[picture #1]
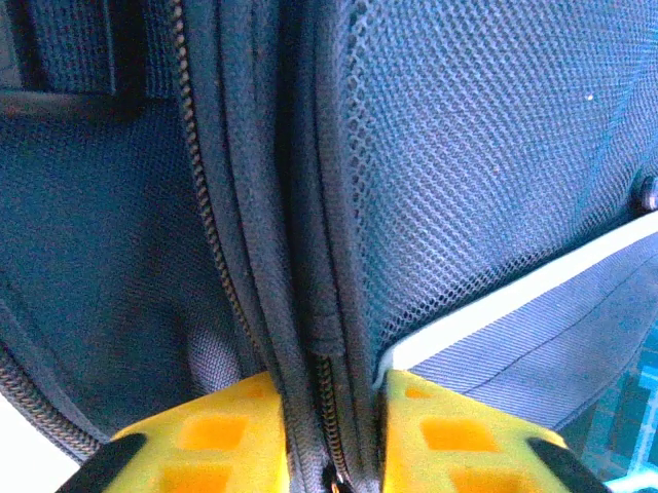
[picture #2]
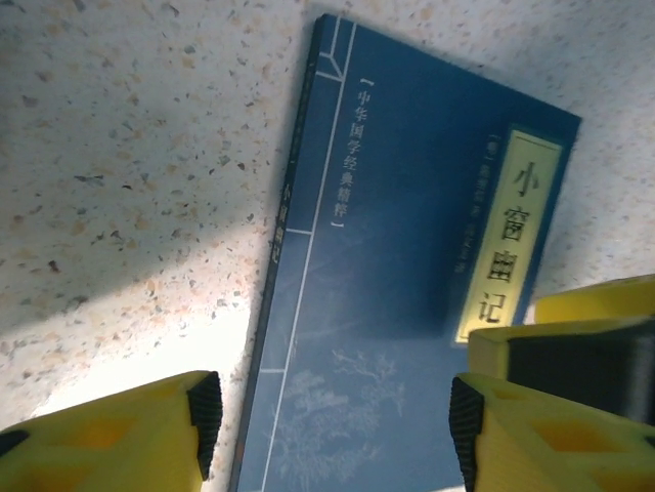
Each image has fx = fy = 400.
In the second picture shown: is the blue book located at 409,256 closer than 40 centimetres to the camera yes
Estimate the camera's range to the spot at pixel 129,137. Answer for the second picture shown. approx. 11.0 centimetres
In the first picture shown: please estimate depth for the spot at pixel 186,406 approx. 7.2 centimetres
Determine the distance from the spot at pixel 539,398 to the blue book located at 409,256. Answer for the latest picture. approx. 8.1 centimetres
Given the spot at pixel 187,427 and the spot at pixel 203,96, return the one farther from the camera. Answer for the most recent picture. the spot at pixel 203,96
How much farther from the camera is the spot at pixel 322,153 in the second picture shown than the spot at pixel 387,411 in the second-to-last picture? 5.5 centimetres
